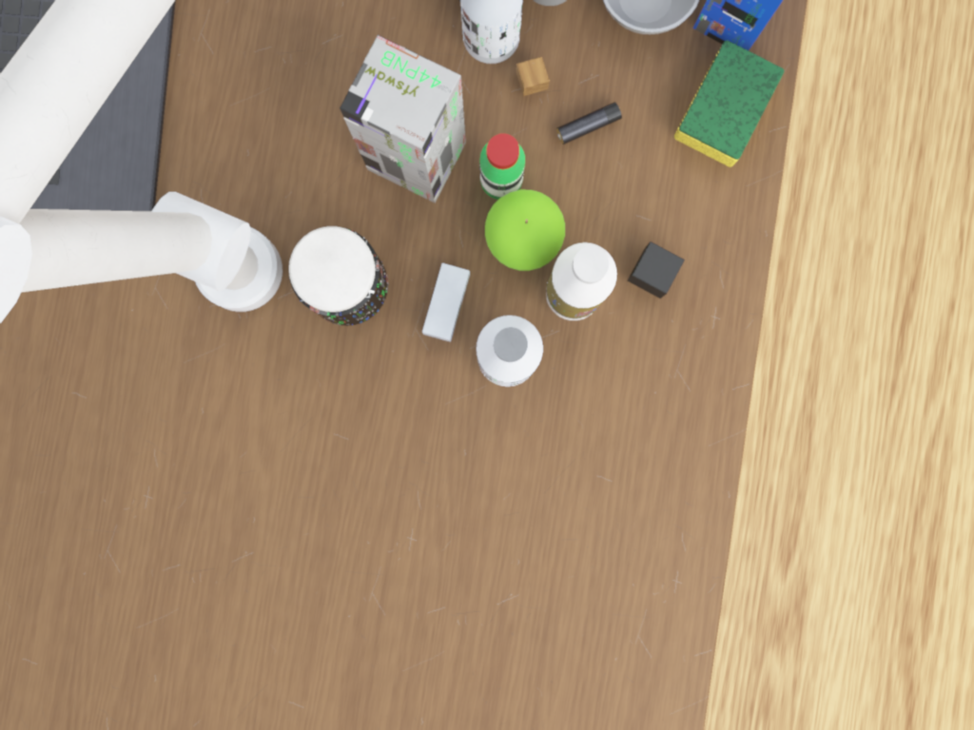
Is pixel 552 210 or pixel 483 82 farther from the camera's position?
pixel 483 82

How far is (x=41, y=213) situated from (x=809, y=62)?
1.750 metres

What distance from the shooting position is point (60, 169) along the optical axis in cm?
103.5

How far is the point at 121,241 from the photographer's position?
2.225 ft

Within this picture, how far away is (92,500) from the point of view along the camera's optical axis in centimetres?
102.5

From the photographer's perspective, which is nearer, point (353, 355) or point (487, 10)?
point (487, 10)

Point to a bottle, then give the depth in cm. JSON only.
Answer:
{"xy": [501, 165], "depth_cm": 93.6}

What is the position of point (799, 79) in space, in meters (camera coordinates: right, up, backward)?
(0.612, 0.560, -2.018)

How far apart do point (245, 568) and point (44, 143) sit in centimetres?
58.3

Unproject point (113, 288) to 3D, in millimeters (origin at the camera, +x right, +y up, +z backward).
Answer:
(-377, 77, -1039)

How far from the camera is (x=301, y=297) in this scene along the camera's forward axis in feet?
3.043

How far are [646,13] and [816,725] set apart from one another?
143.8 cm

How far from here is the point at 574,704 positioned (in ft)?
3.319

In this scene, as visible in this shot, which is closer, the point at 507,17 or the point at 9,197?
the point at 9,197

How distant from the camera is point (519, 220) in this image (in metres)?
0.971

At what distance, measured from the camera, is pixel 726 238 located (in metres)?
1.042

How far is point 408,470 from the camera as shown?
1.027 meters

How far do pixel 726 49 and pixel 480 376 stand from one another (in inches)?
15.98
